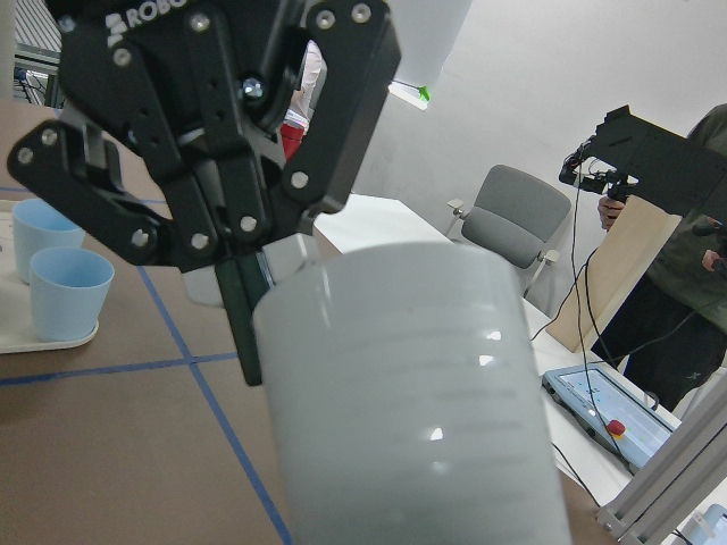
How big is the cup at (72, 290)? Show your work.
Real size ≈ 9.7 cm
Opposite edges: (72, 248), (72, 340)
Size in pixels = 340 − 248 = 92 px
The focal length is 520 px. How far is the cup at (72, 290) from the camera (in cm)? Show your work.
Depth = focal length × real size ÷ size in pixels = 520 × 9.7 ÷ 92 = 54.8 cm
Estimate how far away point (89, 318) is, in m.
0.550
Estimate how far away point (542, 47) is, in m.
2.752
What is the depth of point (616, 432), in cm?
97.3
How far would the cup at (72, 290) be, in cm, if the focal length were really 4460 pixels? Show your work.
Depth = focal length × real size ÷ size in pixels = 4460 × 9.7 ÷ 92 = 470.2 cm
